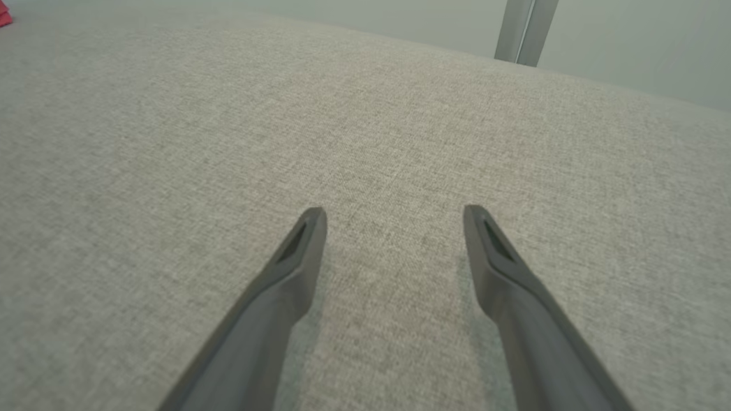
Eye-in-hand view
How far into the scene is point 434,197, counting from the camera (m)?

0.133

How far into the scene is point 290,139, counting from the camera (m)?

0.160

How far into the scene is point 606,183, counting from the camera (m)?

0.143

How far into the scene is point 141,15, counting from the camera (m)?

0.314

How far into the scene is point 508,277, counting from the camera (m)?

0.077

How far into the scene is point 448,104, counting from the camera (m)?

0.190

